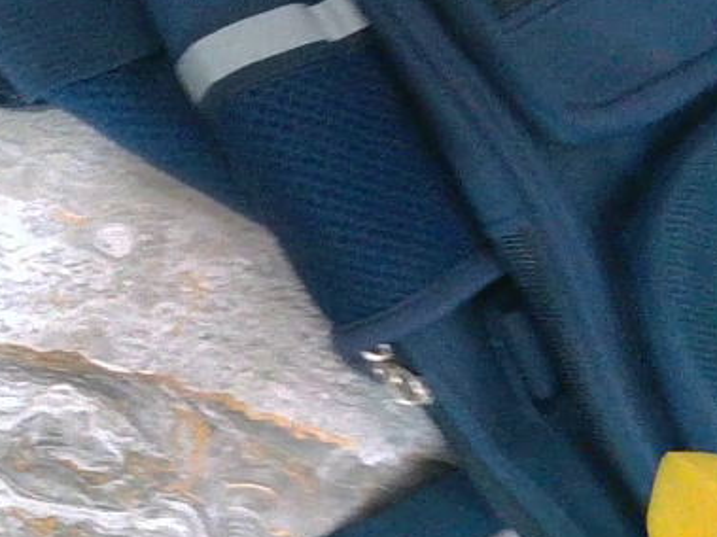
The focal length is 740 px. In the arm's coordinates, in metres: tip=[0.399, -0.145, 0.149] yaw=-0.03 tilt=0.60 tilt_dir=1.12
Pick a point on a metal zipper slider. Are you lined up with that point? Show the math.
Metal zipper slider: at (409, 390)
Spot straight below the gripper: (182, 367)
Error right in the picture ≈ 0.050 m
Error up in the picture ≈ -0.002 m
Picture right, in the arm's axes = (cos(yaw), sin(yaw)) = (cos(-0.03), sin(-0.03)) = (1.000, -0.030)
Picture up, in the arm's axes = (-sin(yaw), cos(yaw)) = (0.030, 1.000)
Move = error right × picture right + error up × picture up = 0.050 × (1.000, -0.030) + (-0.002) × (0.030, 1.000) = (0.050, -0.004) m
Goal = tip + move = (0.399, -0.145) + (0.050, -0.004) = (0.449, -0.149) m
Distance to move = √(0.050² + (-0.004)²) = 0.050 m
Lined up (within 0.02 m)? 0.050 ≥ 0.02, so no
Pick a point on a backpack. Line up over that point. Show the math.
Backpack: at (526, 40)
Spot straight below the gripper: (182, 367)
Error right in the picture ≈ 0.080 m
Error up in the picture ≈ 0.086 m
Picture right, in the arm's axes = (cos(yaw), sin(yaw)) = (cos(-0.03), sin(-0.03)) = (1.000, -0.030)
Picture up, in the arm's axes = (-sin(yaw), cos(yaw)) = (0.030, 1.000)
Move = error right × picture right + error up × picture up = 0.080 × (1.000, -0.030) + 0.086 × (0.030, 1.000) = (0.083, 0.084) m
Goal = tip + move = (0.399, -0.145) + (0.083, 0.084) = (0.482, -0.061) m
Distance to move = √(0.083² + 0.084²) = 0.118 m
Lined up already (within 0.02 m)? 0.118 ≥ 0.02, so no
